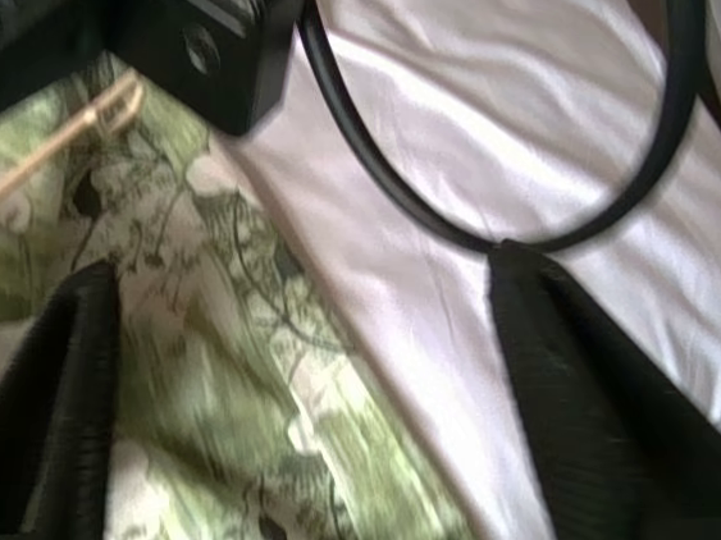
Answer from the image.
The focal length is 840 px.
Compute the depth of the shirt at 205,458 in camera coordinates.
About 33.6 cm from the camera.
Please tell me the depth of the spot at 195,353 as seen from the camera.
That's 34.5 cm.
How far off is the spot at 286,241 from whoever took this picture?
Close to 38.4 cm.
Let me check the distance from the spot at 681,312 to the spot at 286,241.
That's roughly 23.2 cm.
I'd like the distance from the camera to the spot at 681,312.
48.2 cm.
